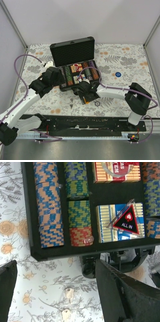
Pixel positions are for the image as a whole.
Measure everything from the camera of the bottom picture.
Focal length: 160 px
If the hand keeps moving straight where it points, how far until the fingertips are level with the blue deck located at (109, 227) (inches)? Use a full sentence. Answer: For the fingertips to be even with the blue deck located at (109, 227), the arm must advance 4.8 inches.
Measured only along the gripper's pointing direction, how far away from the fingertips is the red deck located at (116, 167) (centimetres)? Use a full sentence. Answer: The red deck located at (116, 167) lies ahead of the gripper tips, along the gripper axis, by 20.3 centimetres.
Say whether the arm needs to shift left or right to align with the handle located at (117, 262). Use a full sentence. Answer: From the hand's current position, the handle located at (117, 262) is to the right.
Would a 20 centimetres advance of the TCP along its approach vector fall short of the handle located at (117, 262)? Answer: no
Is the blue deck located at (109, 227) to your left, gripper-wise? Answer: no
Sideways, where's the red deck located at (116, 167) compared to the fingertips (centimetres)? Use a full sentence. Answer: The left/right gap between the gripper fingers and the red deck located at (116, 167) measures 10.7 centimetres right.
